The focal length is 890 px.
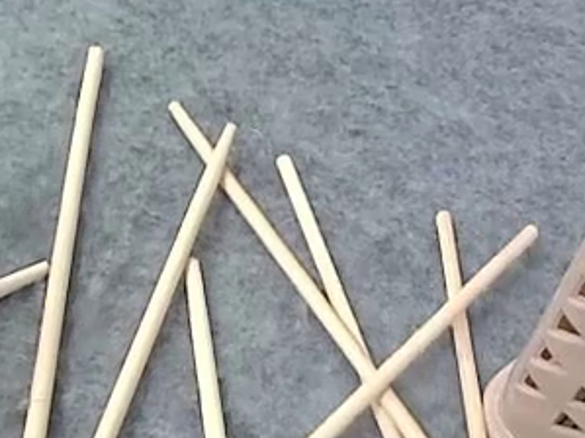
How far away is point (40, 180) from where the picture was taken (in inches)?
11.86

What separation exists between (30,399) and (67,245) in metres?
0.051

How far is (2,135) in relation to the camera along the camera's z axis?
0.311 metres

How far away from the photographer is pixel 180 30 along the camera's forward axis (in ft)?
1.129

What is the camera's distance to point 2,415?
0.836 ft

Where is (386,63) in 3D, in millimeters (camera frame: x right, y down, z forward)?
(36, -59, 342)

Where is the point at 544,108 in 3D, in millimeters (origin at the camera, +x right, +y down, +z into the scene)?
(96, -43, 336)

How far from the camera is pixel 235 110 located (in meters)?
0.324

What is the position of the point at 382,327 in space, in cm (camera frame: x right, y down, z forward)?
(2.8, 3.4, 27.6)

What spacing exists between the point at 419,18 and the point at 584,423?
0.188 m

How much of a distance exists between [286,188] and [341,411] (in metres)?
0.084

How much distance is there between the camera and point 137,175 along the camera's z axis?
30.5cm

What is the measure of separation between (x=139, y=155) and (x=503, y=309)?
132 millimetres

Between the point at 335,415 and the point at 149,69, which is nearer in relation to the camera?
the point at 335,415

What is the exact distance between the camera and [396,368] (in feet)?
0.869

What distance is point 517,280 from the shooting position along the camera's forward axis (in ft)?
0.950

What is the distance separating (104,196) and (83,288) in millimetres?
35

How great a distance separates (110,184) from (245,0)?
0.324 feet

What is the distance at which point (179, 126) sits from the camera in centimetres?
31.9

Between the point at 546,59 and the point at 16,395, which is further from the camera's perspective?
the point at 546,59
